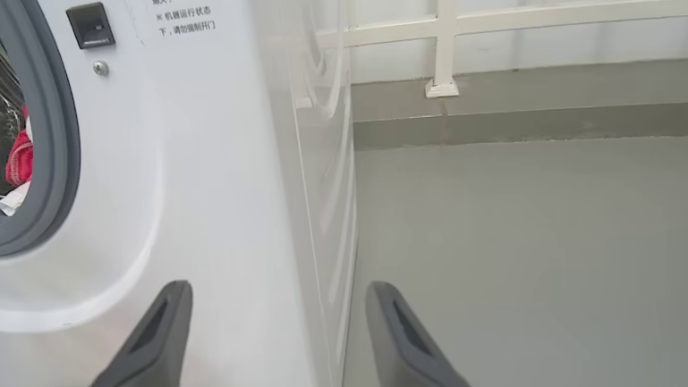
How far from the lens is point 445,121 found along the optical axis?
3.156 ft

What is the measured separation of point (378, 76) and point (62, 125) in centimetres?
87.3

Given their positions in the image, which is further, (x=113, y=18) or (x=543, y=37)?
(x=543, y=37)

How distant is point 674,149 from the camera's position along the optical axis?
91.0 centimetres

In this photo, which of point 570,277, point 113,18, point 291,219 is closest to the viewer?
point 113,18

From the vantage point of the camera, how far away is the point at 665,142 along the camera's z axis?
933 mm

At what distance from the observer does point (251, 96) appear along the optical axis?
0.694 ft

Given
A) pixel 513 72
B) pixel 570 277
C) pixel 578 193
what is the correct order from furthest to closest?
pixel 513 72, pixel 578 193, pixel 570 277

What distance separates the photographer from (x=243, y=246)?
0.869 feet

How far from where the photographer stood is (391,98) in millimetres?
1020

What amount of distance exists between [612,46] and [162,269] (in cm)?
111.3

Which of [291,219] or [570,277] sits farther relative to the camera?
[570,277]

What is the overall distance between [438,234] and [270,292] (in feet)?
1.649

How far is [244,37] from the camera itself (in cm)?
19.8

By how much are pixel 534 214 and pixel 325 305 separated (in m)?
0.528

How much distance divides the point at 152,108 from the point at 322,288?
19.7 centimetres

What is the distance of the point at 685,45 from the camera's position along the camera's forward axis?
106.0 centimetres

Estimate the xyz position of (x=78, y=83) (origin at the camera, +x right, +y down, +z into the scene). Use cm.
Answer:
(-14.9, -6.3, 23.1)

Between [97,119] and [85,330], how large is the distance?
0.198 meters

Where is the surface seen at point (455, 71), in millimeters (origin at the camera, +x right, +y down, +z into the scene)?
(250, -276, 1085)

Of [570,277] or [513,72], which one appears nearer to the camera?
[570,277]

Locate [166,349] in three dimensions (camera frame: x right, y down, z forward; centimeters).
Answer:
(-3.3, 2.9, 7.6)

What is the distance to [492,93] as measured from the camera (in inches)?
40.33
